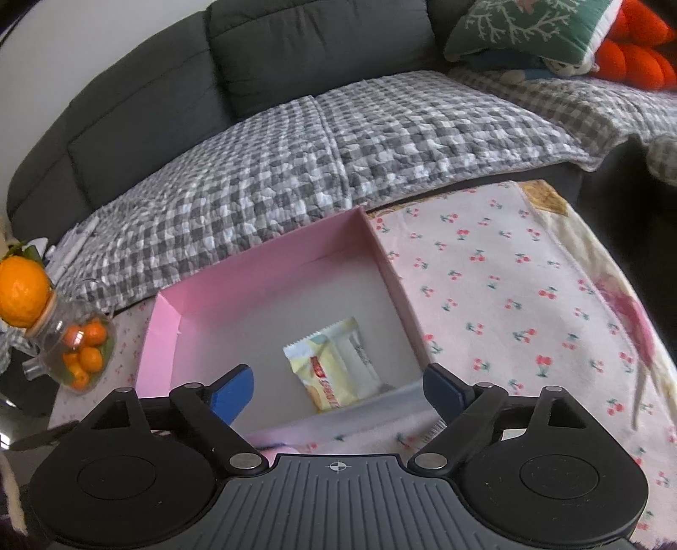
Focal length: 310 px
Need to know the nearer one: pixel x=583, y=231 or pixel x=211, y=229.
Pixel x=583, y=231.
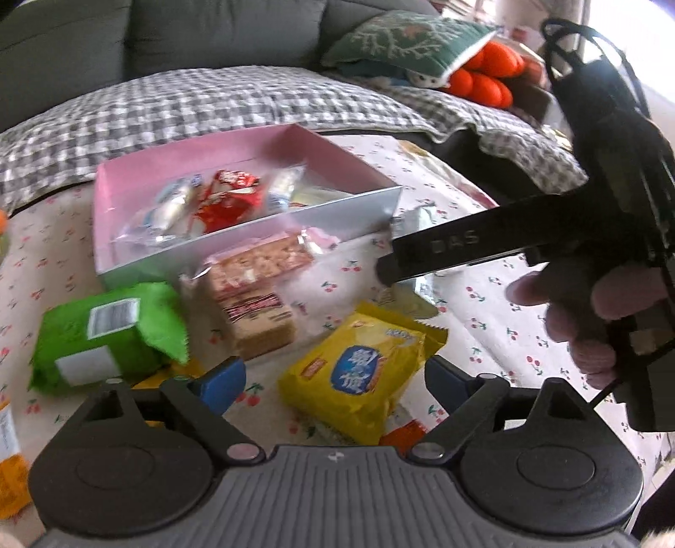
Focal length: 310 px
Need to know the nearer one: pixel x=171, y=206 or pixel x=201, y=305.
Pixel x=201, y=305.
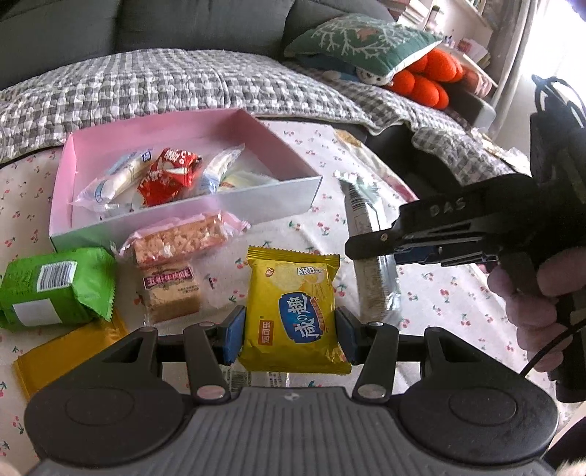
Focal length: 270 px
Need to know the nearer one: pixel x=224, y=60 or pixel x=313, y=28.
Pixel x=224, y=60.
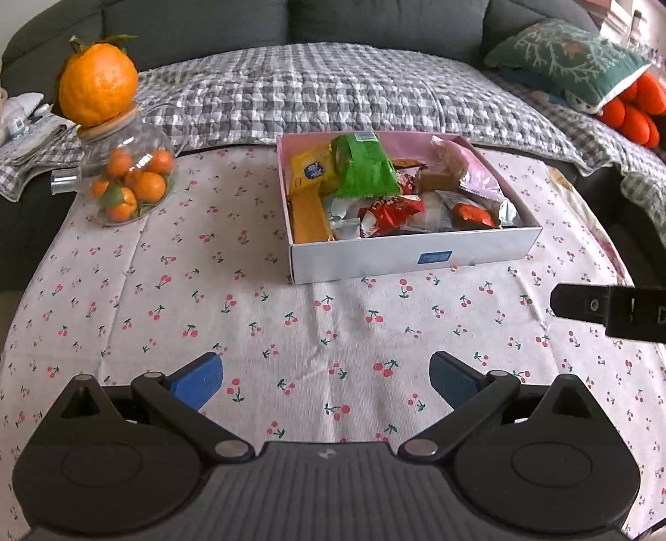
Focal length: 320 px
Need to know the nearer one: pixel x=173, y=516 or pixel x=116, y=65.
Pixel x=173, y=516.
